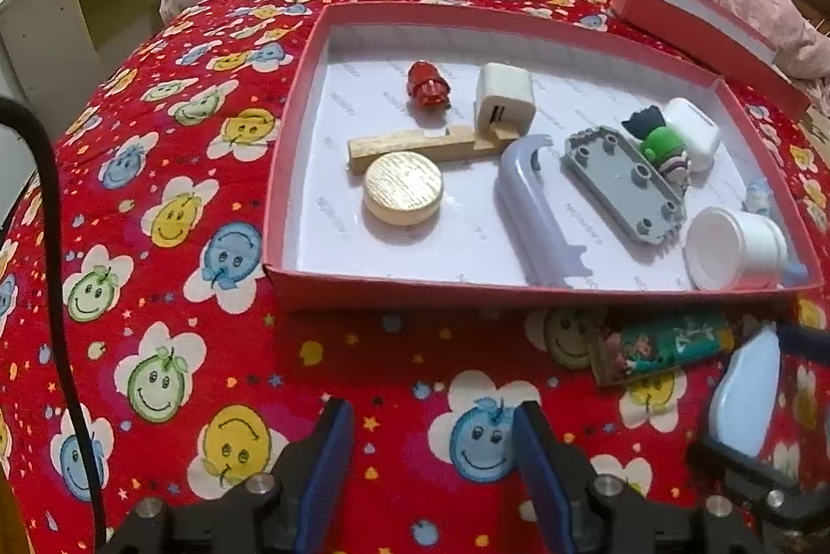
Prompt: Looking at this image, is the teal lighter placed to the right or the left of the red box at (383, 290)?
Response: Right

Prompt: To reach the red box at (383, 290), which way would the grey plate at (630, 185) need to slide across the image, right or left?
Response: Left

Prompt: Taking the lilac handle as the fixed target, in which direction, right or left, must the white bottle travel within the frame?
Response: Left

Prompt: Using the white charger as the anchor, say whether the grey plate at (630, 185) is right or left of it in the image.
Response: Right

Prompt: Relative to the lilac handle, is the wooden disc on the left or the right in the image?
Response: Left

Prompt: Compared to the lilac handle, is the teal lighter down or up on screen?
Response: Down

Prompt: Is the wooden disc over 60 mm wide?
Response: No

